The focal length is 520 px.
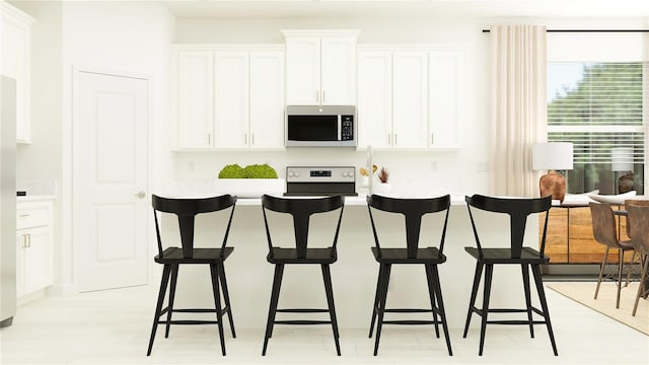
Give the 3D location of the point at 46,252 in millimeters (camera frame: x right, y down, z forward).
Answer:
(-2406, 609, 4477)

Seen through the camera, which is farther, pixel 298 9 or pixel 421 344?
pixel 298 9

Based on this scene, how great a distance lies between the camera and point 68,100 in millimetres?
4668

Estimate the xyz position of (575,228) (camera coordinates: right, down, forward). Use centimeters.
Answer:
(258, 47, 533)

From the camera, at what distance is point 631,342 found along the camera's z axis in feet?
10.7

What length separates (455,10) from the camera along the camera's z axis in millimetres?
5523

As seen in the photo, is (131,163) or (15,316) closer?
(15,316)

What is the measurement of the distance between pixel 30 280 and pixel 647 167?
6.36 metres

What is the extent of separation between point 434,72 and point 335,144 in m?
1.30

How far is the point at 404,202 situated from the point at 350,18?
347 centimetres

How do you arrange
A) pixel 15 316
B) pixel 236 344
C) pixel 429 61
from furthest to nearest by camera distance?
1. pixel 429 61
2. pixel 15 316
3. pixel 236 344

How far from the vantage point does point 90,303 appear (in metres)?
4.30

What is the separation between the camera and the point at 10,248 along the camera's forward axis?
358 centimetres

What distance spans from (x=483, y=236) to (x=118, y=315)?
8.97 feet

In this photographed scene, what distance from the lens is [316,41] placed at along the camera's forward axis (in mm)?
5426

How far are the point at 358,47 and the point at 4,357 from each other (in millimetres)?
4114

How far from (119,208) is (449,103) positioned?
11.4 ft

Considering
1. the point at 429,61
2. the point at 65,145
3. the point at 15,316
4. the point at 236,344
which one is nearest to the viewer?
the point at 236,344

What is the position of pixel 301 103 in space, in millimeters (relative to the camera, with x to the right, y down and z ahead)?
(-240, -826, 5445)

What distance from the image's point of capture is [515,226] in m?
2.94

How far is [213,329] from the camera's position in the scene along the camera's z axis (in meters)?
3.48

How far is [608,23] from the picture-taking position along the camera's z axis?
580cm

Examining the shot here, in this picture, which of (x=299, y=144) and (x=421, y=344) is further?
(x=299, y=144)
